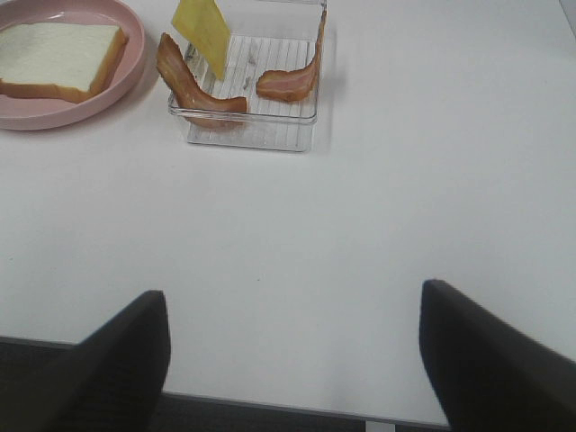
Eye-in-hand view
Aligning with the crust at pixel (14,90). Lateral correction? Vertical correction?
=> left: 0.262m / up: 0.013m
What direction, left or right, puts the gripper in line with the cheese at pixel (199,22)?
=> left
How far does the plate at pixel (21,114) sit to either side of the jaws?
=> left: 0.253m
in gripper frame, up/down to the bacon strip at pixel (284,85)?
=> up: 0.017m
